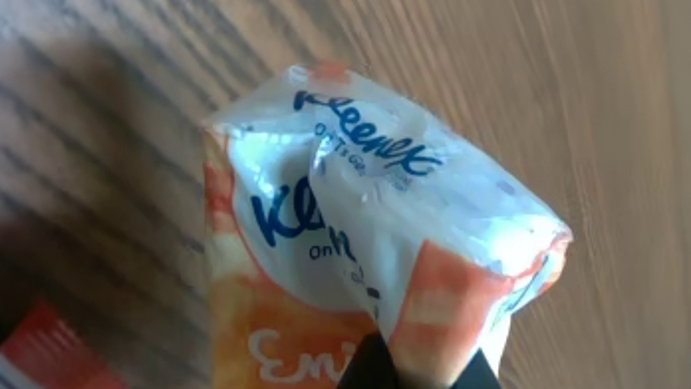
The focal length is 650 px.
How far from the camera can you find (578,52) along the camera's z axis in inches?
11.30

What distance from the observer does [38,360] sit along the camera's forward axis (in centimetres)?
12.0

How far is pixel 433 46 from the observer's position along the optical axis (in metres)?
0.20

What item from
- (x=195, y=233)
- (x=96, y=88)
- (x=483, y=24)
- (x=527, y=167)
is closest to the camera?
(x=96, y=88)

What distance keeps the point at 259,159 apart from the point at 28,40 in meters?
0.05

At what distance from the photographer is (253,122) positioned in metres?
0.10

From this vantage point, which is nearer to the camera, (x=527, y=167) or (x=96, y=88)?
(x=96, y=88)

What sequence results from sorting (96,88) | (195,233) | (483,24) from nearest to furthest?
(96,88), (195,233), (483,24)

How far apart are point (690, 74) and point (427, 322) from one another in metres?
0.42

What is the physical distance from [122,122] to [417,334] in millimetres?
80

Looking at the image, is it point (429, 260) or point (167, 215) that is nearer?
point (429, 260)

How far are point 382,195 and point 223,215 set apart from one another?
0.096 ft

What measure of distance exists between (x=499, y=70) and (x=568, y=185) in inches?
3.84

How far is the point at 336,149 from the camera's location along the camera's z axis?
88 millimetres

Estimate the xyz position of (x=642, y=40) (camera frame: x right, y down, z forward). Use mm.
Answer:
(174, -90, 353)

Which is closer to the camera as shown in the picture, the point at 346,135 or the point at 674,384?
the point at 346,135

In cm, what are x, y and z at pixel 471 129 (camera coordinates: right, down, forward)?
(4.6, -2.3, 22.8)

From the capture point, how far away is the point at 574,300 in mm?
342

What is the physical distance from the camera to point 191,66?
13.8cm

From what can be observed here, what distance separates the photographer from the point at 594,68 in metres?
0.30

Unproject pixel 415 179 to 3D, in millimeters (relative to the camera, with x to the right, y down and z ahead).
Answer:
(9, -2, 82)

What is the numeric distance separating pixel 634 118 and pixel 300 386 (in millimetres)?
325

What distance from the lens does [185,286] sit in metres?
0.15
